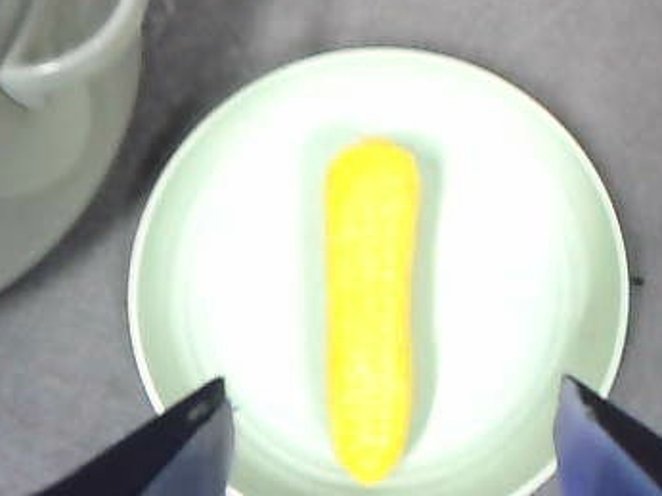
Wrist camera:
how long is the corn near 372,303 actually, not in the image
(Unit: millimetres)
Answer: 135 millimetres or so.
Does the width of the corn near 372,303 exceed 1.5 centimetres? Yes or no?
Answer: yes
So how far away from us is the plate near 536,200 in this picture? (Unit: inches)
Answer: Somewhere near 15 inches.
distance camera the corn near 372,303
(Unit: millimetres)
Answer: Roughly 330 millimetres.
